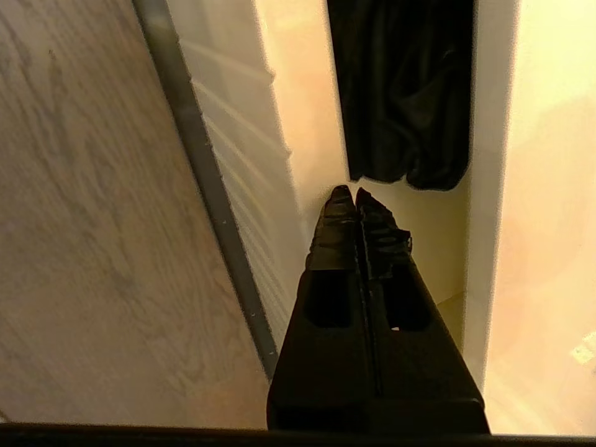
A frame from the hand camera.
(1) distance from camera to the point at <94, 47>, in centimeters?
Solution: 44.2
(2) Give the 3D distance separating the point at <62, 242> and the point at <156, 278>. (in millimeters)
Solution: 131
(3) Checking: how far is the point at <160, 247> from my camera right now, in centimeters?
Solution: 57.1
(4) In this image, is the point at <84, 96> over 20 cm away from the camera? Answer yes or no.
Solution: yes
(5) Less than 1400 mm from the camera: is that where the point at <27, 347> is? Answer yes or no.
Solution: yes
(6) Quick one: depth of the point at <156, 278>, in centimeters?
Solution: 59.0
